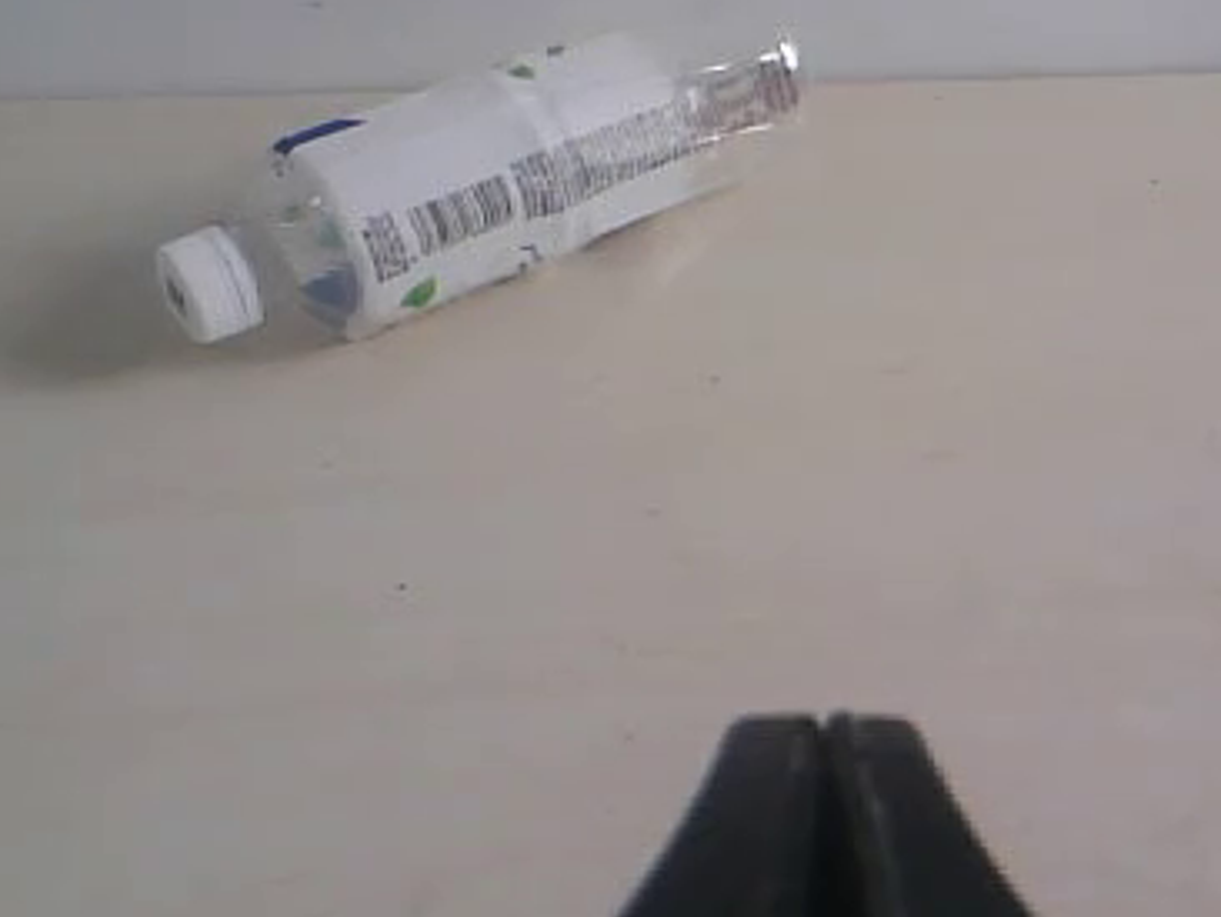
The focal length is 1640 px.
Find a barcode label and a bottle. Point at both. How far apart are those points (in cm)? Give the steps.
Barcode label: at (475, 208), depth ≈ 48.1 cm
Bottle: at (395, 208), depth ≈ 46.7 cm
Offset across the image ≈ 2.0 cm
Depth offset = 48.1 − 46.7 = 1.4 cm
Distance = √(offset across the image² + depth offset²) = √(2.0² + 1.4²) = 2.4 cm
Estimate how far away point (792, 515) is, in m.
0.460
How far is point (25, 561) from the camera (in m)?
0.424
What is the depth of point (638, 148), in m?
0.513
